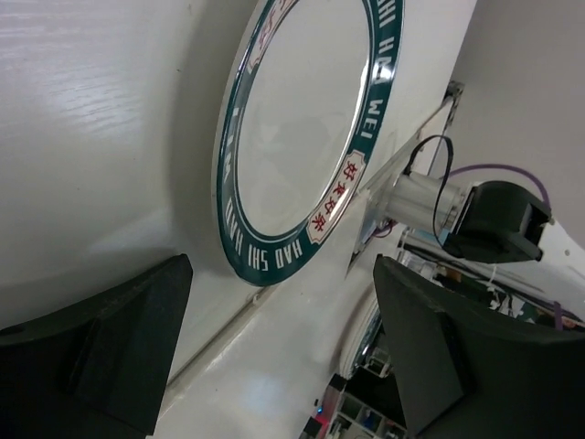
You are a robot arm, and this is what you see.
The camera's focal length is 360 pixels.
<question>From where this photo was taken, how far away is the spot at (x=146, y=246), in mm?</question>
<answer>125 mm</answer>
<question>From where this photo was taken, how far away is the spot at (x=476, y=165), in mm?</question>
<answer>827 mm</answer>
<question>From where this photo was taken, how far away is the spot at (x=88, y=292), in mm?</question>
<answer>112 mm</answer>
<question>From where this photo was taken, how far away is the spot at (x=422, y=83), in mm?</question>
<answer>413 mm</answer>
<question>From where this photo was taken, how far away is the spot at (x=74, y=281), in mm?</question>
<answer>106 mm</answer>
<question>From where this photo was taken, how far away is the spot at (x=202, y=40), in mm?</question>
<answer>110 mm</answer>
